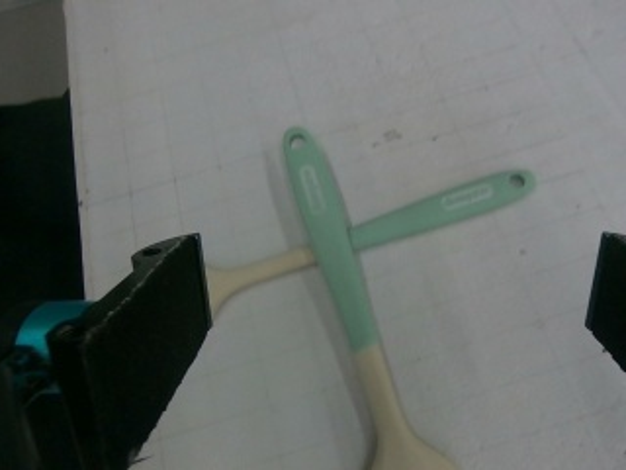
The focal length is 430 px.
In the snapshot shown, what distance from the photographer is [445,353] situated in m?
0.17

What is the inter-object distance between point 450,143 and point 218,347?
14.4cm

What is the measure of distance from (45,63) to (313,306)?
1.24m

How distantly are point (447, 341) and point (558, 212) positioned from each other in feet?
0.26

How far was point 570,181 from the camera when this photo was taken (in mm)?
187

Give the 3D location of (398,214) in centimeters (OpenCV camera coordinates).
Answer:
(3.9, -0.9, 19.2)

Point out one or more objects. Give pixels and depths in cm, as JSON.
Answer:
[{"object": "spatula", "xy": [335, 243], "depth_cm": 18.7}, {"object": "pastry brush", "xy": [427, 208], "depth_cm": 19.0}]

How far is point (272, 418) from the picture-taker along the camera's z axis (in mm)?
177

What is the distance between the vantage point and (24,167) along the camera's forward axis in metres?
0.39

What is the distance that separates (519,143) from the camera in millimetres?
198

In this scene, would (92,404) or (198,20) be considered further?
(198,20)

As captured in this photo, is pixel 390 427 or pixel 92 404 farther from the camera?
pixel 390 427

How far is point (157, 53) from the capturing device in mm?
252

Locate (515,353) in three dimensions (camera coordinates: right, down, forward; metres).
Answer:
(0.084, 0.049, 0.168)

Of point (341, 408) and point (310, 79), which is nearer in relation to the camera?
point (341, 408)

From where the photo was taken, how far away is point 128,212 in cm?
22.0

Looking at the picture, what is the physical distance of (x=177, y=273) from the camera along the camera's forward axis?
8.6 centimetres

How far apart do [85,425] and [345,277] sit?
129mm
